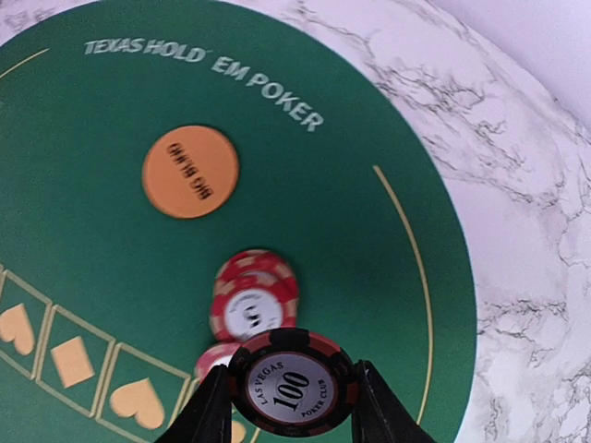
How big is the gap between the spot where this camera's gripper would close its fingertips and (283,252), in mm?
75

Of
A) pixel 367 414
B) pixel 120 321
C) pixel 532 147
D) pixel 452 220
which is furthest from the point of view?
pixel 532 147

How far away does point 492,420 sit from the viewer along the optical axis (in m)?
0.16

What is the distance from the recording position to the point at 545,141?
196mm

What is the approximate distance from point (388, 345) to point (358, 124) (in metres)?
0.12

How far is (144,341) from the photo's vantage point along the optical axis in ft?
0.48

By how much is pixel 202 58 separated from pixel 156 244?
0.11m

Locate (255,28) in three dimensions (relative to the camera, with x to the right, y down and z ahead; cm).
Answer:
(-2.0, -11.9, 17.4)

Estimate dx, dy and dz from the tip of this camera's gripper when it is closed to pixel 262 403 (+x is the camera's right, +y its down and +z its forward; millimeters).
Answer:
(-9, 3, -10)

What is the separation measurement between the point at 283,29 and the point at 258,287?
0.507ft

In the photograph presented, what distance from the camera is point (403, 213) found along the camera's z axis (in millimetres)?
170

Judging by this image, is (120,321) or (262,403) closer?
(262,403)

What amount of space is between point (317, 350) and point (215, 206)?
0.318 feet

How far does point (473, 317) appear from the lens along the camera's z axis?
0.17m

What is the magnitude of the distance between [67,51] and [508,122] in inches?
12.61

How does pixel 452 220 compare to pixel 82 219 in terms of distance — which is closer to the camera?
pixel 82 219

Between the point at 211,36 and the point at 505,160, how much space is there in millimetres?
215

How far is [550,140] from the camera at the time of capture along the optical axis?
7.77 inches

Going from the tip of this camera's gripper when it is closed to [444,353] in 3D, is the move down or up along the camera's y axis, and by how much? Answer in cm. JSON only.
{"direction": "down", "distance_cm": 2.8}

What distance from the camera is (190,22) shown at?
171 millimetres

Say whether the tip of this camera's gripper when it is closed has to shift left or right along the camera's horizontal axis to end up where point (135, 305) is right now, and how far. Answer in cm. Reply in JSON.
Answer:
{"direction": "left", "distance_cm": 8.1}

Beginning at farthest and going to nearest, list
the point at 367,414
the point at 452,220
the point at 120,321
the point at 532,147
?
the point at 532,147 > the point at 452,220 > the point at 120,321 > the point at 367,414

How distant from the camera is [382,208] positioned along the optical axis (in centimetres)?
16.9

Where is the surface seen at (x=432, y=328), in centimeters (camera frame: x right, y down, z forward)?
(8.4, 6.3, 16.4)

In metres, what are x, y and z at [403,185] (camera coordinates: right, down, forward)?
(0.065, -0.019, 0.172)

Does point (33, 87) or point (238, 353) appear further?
point (33, 87)

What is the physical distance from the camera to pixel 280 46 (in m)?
0.17
